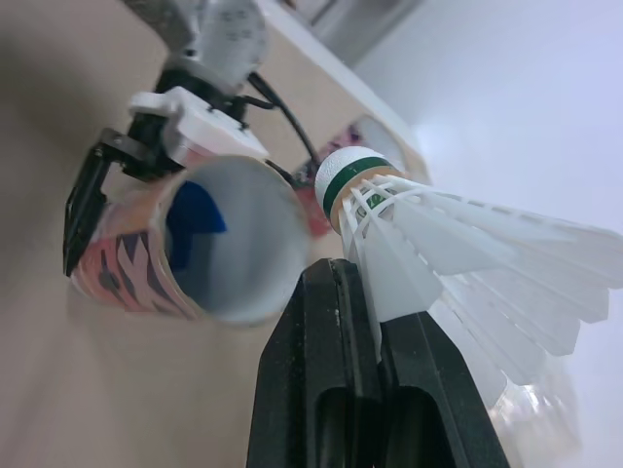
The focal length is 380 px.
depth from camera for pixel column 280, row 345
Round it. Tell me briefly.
Around 0.06m.
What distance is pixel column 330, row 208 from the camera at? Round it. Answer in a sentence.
I'd say 0.12m.
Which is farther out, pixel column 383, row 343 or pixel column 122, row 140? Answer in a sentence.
It's pixel column 122, row 140.
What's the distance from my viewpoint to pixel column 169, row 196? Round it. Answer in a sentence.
It's 0.16m away.
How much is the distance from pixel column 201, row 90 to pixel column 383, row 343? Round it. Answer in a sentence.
I'd say 0.23m.
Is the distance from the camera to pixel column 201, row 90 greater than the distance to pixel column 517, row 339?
yes
